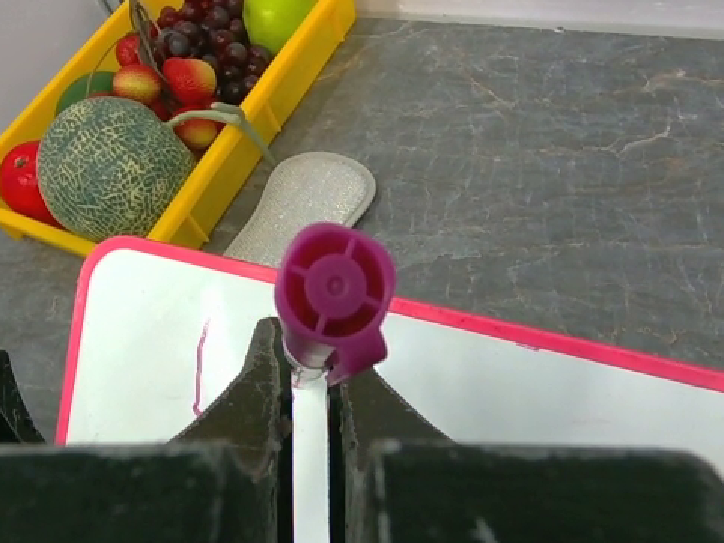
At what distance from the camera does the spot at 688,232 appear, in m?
0.40 meters.
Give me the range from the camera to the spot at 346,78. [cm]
55 centimeters.
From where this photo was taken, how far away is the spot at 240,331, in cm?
23 centimeters.
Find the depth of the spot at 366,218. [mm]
461 millimeters.
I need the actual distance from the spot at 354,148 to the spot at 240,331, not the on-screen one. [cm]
31 centimeters.
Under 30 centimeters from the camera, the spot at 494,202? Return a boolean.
False
